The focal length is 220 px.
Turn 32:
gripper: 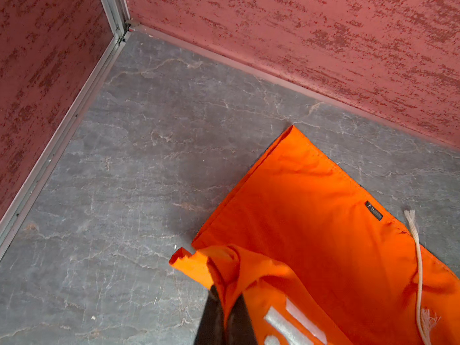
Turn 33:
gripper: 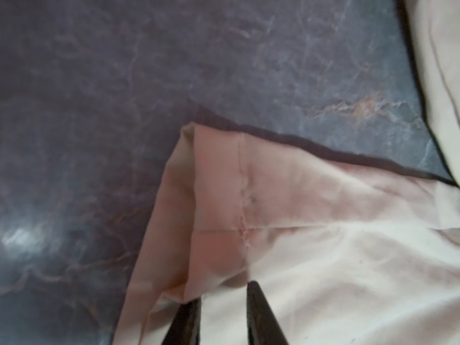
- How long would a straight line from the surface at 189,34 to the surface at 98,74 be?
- 1.2in.
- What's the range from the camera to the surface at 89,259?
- 3.1in.
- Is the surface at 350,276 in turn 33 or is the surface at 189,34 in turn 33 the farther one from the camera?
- The surface at 350,276 in turn 33.
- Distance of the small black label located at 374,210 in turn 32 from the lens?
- 17.5in.
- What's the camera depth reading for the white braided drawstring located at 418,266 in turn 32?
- 16.4in.
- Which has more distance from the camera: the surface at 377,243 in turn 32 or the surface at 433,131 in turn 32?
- The surface at 433,131 in turn 32.
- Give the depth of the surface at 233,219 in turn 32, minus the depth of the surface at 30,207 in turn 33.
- 12.9in.
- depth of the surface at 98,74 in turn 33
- 2.6in.
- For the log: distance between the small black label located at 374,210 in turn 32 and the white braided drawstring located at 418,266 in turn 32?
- 4.4in.
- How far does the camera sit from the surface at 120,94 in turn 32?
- 16.8in.
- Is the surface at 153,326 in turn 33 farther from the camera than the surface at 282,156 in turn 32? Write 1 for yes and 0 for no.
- 0
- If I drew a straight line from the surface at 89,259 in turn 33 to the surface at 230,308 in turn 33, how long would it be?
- 2.4in.
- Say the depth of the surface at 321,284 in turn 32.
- 15.3in.
